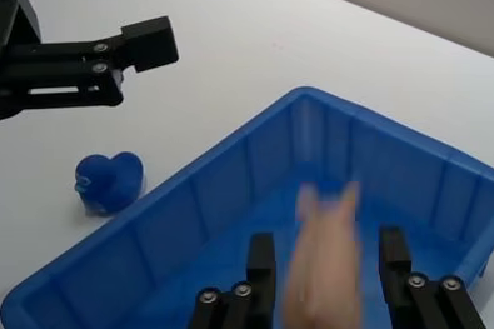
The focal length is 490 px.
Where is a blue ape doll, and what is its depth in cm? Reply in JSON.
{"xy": [110, 180], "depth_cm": 35.5}
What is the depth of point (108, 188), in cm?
35.5
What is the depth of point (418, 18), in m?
0.594
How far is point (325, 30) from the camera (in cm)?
58.6
